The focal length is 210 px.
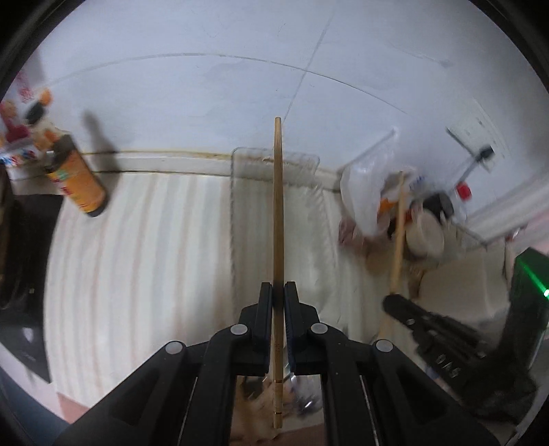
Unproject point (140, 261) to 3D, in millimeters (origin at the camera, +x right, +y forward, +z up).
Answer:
(-216, 285, -46)

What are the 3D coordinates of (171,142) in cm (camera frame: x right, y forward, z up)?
(-17.4, 29.7, 15.1)

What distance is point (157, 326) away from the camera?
26.0 centimetres

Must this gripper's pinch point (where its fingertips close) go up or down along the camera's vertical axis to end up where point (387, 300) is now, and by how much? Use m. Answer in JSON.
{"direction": "down", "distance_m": 0.027}

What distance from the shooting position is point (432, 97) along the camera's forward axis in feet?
0.633

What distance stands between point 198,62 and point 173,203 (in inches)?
9.20

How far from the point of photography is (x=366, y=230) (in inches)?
12.20

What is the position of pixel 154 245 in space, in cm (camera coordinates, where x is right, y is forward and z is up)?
(-19.6, 30.1, -2.0)

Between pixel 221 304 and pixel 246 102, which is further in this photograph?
pixel 221 304

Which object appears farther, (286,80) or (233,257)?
(233,257)

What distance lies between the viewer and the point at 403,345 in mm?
353

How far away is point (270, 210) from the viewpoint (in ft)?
1.227

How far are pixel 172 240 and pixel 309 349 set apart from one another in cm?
30.0

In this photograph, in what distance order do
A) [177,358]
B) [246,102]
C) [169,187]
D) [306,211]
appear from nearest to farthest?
[177,358] < [246,102] < [169,187] < [306,211]

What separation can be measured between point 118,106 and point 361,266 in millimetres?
506

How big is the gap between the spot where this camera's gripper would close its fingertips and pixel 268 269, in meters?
0.208

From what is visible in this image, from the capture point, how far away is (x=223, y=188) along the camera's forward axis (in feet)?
1.202

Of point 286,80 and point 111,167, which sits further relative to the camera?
point 111,167

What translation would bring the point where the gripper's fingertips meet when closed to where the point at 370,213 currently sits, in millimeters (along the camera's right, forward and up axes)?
(144, 167, 64)

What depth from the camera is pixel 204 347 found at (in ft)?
0.240

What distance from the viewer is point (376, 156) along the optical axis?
0.284 meters

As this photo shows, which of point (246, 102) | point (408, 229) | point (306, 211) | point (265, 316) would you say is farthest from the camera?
point (306, 211)

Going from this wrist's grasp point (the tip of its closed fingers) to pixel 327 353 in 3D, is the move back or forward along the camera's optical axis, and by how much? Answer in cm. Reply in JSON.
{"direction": "back", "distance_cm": 6.5}

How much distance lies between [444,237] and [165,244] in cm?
45.3

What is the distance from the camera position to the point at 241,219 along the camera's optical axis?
350mm

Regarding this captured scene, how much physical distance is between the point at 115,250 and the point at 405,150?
53.4cm

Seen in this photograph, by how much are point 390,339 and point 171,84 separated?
22.62 inches
